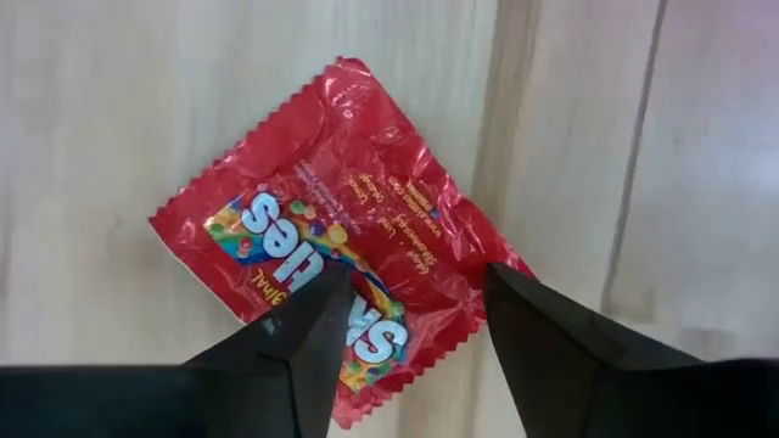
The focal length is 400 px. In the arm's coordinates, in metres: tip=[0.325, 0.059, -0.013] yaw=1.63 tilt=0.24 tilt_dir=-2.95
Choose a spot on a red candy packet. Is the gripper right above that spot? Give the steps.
Red candy packet: at (335, 237)
Where the gripper would land: (426, 283)
Offset right in the picture ≈ -0.023 m
Offset up in the picture ≈ 0.014 m
Picture right, in the arm's axes = (cos(yaw), sin(yaw)) = (cos(1.63), sin(1.63)) = (-0.059, 0.998)
Picture up, in the arm's axes = (-sin(yaw), cos(yaw)) = (-0.998, -0.059)
Move = offset right × picture right + offset up × picture up = -0.023 × (-0.059, 0.998) + 0.014 × (-0.998, -0.059) = (-0.013, -0.024) m
New position = tip + move = (0.325, 0.059) + (-0.013, -0.024) = (0.312, 0.035) m
Length of the move = √((-0.013)² + (-0.024)²) = 0.027 m
Lined up (within 0.02 m)? 0.027 ≥ 0.02, so no
